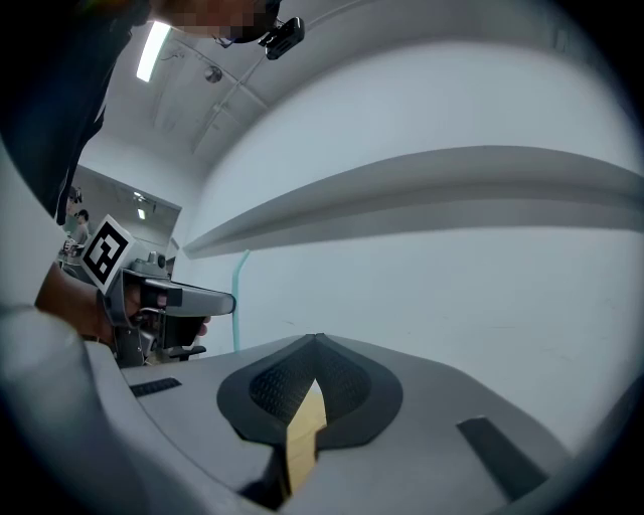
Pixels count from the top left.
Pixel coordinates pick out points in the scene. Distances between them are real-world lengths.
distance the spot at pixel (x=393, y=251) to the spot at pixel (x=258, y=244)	713 mm.
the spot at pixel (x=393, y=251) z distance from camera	439 mm.
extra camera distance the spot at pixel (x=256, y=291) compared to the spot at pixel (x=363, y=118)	308 mm.
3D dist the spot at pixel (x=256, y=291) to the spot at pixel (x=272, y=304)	150 mm.
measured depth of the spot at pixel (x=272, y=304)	664 mm.
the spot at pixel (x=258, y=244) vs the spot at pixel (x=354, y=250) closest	The spot at pixel (x=354, y=250).
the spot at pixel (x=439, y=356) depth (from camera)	295 mm.
